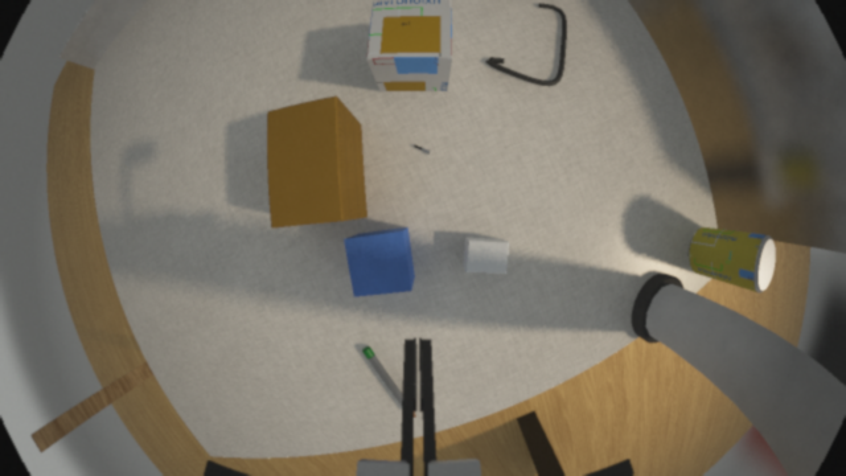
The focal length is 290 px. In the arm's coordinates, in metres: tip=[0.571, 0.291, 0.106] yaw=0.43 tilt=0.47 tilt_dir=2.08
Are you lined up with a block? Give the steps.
Block: pixel (380, 262)
Where the gripper would land: (425, 260)
Offset right in the picture ≈ -0.036 m
Offset up in the picture ≈ 0.006 m
Picture right, in the arm's axes = (cos(yaw), sin(yaw)) = (cos(0.43), sin(0.43)) = (0.909, 0.417)
Picture up, in the arm's axes = (-sin(yaw), cos(yaw)) = (-0.417, 0.909)
Move = offset right × picture right + offset up × picture up = -0.036 × (0.909, 0.417) + 0.006 × (-0.417, 0.909) = (-0.035, -0.010) m
Goal = tip + move = (0.571, 0.291) + (-0.035, -0.010) = (0.536, 0.281) m
Distance to move = √((-0.035)² + (-0.010)²) = 0.036 m
Lined up (within 0.02 m)? 0.036 ≥ 0.02, so no
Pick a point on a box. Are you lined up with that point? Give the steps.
Box: pixel (411, 45)
Where the gripper would land: (425, 260)
Offset right in the picture ≈ -0.010 m
Offset up in the picture ≈ 0.180 m
Picture right, in the arm's axes = (cos(yaw), sin(yaw)) = (cos(0.43), sin(0.43)) = (0.909, 0.417)
Picture up, in the arm's axes = (-sin(yaw), cos(yaw)) = (-0.417, 0.909)
Move = offset right × picture right + offset up × picture up = -0.010 × (0.909, 0.417) + 0.180 × (-0.417, 0.909) = (-0.084, 0.159) m
Goal = tip + move = (0.571, 0.291) + (-0.084, 0.159) = (0.487, 0.450) m
Distance to move = √((-0.084)² + 0.159²) = 0.180 m
Lined up (within 0.02 m)? 0.180 ≥ 0.02, so no
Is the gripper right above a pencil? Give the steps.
Pencil: pixel (384, 374)
Where the gripper would land: (425, 260)
Offset right in the picture ≈ -0.045 m
Offset up in the picture ≈ -0.126 m
Picture right, in the arm's axes = (cos(yaw), sin(yaw)) = (cos(0.43), sin(0.43)) = (0.909, 0.417)
Picture up, in the arm's axes = (-sin(yaw), cos(yaw)) = (-0.417, 0.909)
Move = offset right × picture right + offset up × picture up = -0.045 × (0.909, 0.417) + (-0.126) × (-0.417, 0.909) = (0.012, -0.133) m
Goal = tip + move = (0.571, 0.291) + (0.012, -0.133) = (0.583, 0.158) m
Distance to move = √(0.012² + (-0.133)²) = 0.134 m
Lined up (within 0.02 m)? 0.134 ≥ 0.02, so no
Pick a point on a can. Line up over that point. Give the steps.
Can: pixel (730, 257)
Where the gripper would land: (425, 260)
Offset right in the picture ≈ 0.352 m
Offset up in the picture ≈ 0.009 m
Picture right, in the arm's axes = (cos(yaw), sin(yaw)) = (cos(0.43), sin(0.43)) = (0.909, 0.417)
Picture up, in the arm's axes = (-sin(yaw), cos(yaw)) = (-0.417, 0.909)
Move = offset right × picture right + offset up × picture up = 0.352 × (0.909, 0.417) + 0.009 × (-0.417, 0.909) = (0.316, 0.155) m
Goal = tip + move = (0.571, 0.291) + (0.316, 0.155) = (0.887, 0.446) m
Distance to move = √(0.316² + 0.155²) = 0.352 m
Lined up before the move (within 0.02 m)? 0.352 ≥ 0.02, so no
